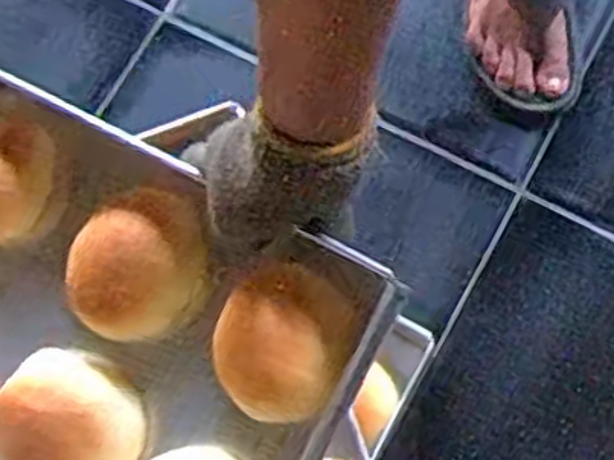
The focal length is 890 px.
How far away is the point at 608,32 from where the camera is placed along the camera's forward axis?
2.843 feet

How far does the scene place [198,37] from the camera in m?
0.94

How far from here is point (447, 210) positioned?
0.84m

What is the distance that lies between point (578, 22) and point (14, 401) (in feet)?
1.99

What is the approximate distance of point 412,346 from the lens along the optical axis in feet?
2.52

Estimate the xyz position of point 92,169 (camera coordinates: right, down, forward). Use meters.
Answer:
(-0.159, -0.046, 0.727)

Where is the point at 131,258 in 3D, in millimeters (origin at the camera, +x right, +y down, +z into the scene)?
(-113, 19, 626)

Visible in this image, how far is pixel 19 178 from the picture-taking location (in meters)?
0.70

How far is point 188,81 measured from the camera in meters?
0.93

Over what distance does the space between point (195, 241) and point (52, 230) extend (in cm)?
13.7

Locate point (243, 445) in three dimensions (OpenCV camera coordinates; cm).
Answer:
(-4.1, 14.9, 62.8)

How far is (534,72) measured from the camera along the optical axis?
843 mm

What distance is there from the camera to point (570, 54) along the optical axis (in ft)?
2.79

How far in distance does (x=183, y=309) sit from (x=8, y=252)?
151 mm

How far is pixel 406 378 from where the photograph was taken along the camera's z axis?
76.5 centimetres
